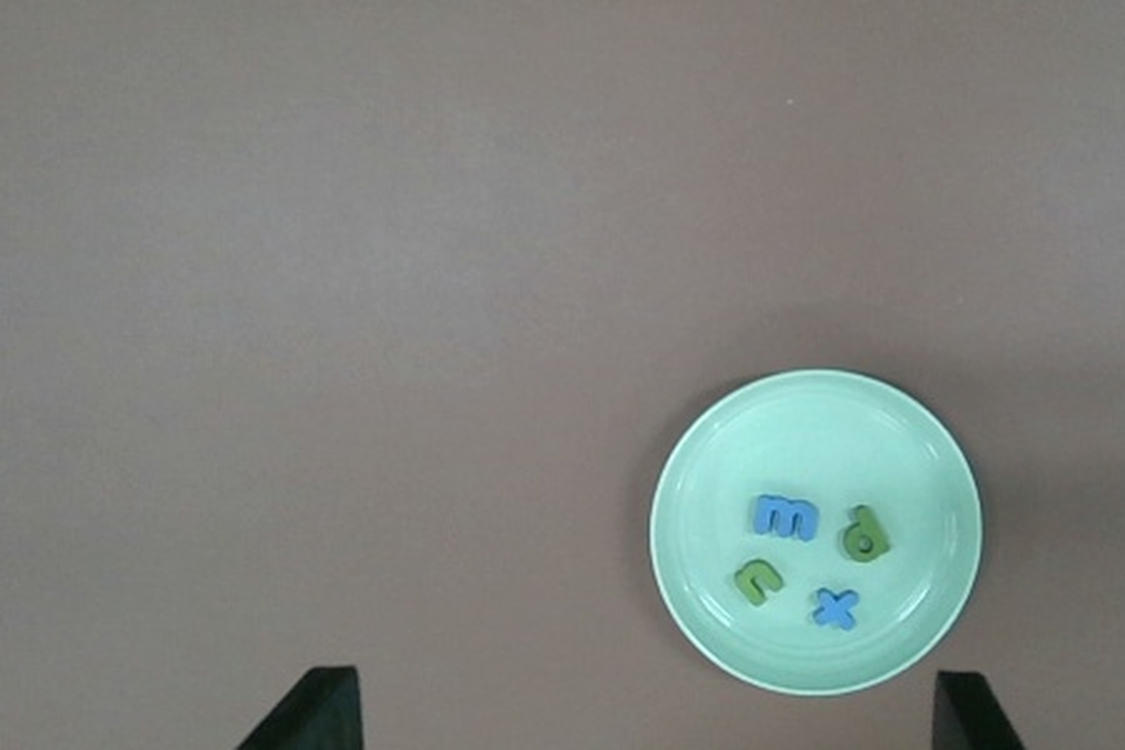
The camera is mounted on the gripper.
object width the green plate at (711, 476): 201 mm
